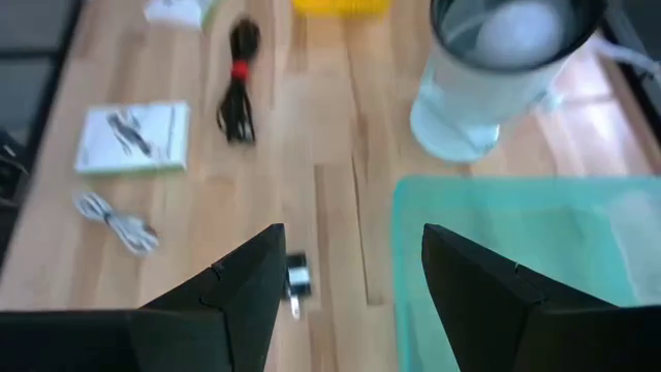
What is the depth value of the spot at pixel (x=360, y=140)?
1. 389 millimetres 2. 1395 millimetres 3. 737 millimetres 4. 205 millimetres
1
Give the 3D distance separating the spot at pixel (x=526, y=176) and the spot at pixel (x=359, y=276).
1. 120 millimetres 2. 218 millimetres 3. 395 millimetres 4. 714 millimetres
2
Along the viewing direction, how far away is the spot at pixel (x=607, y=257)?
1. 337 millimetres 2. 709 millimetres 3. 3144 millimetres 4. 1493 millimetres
1
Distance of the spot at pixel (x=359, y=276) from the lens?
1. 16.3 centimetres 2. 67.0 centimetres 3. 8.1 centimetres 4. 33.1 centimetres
4
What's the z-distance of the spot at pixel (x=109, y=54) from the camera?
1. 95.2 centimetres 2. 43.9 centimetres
2
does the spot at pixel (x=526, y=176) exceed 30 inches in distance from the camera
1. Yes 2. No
2
